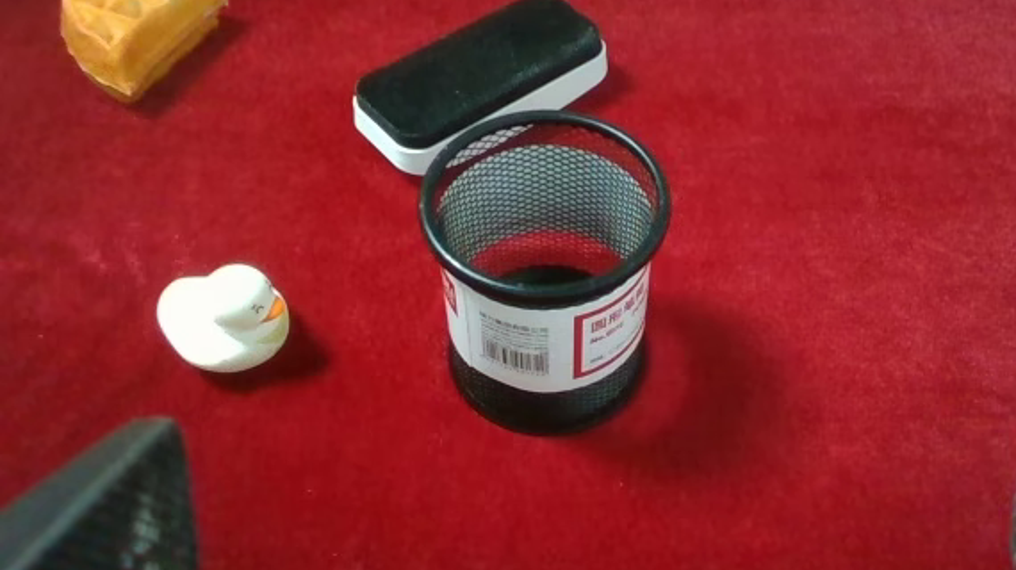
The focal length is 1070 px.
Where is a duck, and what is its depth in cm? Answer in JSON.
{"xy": [223, 317], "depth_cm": 42.3}
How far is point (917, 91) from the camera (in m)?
0.562
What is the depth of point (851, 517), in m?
0.403
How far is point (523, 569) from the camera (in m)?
0.390
